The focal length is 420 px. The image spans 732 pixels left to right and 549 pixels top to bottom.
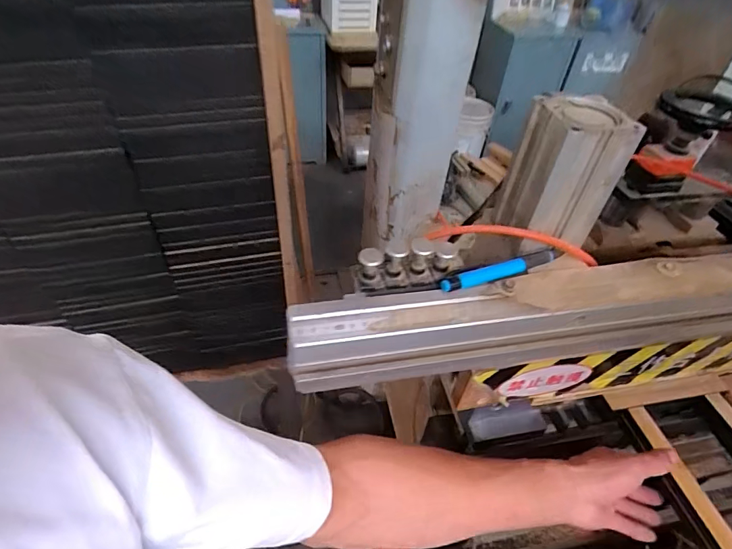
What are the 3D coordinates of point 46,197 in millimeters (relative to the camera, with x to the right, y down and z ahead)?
(-442, -107, 582)

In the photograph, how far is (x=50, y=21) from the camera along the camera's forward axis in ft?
1.450

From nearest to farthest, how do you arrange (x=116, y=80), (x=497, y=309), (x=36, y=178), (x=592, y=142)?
(x=592, y=142), (x=497, y=309), (x=116, y=80), (x=36, y=178)

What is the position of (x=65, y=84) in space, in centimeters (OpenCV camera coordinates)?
(-35.3, -22.4, 49.4)

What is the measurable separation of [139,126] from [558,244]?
0.533 meters

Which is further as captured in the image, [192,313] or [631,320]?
[192,313]

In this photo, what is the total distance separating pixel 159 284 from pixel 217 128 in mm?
310

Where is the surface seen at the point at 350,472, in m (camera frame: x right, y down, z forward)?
(-0.013, 0.164, 0.348)

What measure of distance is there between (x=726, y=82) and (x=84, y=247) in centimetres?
128.0

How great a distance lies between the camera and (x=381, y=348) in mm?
339

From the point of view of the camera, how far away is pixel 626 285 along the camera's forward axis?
36.6cm

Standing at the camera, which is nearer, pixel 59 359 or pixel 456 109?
pixel 59 359

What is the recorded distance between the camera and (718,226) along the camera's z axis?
0.765 meters

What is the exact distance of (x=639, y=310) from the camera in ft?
1.249

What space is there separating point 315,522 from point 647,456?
0.361m

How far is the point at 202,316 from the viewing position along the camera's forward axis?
826mm

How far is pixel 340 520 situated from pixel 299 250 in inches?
23.65

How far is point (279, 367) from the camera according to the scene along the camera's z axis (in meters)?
0.977

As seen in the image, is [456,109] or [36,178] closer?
[36,178]

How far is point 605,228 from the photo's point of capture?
0.732 m

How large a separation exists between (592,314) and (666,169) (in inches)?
16.56

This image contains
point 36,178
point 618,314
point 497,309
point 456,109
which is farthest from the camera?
point 456,109

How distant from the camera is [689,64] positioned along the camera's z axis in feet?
3.346
